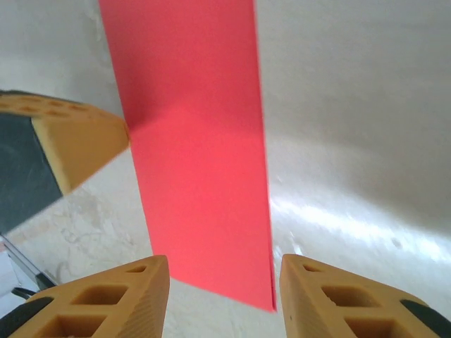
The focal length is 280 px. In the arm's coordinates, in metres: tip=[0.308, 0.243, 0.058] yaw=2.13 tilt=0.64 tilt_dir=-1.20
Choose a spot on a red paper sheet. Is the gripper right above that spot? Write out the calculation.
Red paper sheet: pixel (184, 54)
Going straight down, the gripper lands at: (288, 209)
Gap right in the picture ~ -0.060 m
Gap up in the picture ~ 0.070 m
Picture right, in the arm's axes = (cos(yaw), sin(yaw)) = (cos(2.13), sin(2.13)) = (-0.531, 0.848)
Picture up, in the arm's axes = (-sin(yaw), cos(yaw)) = (-0.848, -0.531)
Move = gap right * picture right + gap up * picture up = -0.060 * (-0.531, 0.848) + 0.070 * (-0.848, -0.531) = (-0.028, -0.088) m
Goal = tip + move = (0.308, 0.243) + (-0.028, -0.088) = (0.280, 0.155) m
Distance to move = sqrt((-0.028)**2 + (-0.088)**2) = 0.092 m
Lined up (within 0.02 m)? 0.092 >= 0.02, so no
